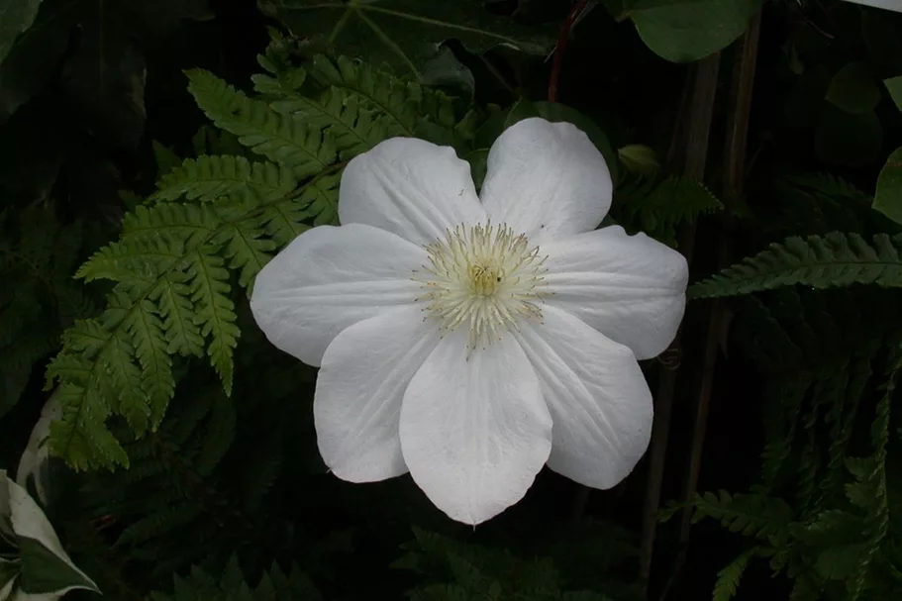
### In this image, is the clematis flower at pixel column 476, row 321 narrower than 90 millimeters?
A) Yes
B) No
B) No

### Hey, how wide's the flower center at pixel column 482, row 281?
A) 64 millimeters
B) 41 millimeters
B) 41 millimeters

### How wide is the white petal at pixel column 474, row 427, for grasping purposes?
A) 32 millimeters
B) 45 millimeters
B) 45 millimeters

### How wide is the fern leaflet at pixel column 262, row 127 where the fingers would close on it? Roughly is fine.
15 millimeters

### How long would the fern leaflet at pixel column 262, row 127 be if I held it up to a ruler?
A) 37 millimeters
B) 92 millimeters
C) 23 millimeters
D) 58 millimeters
D) 58 millimeters

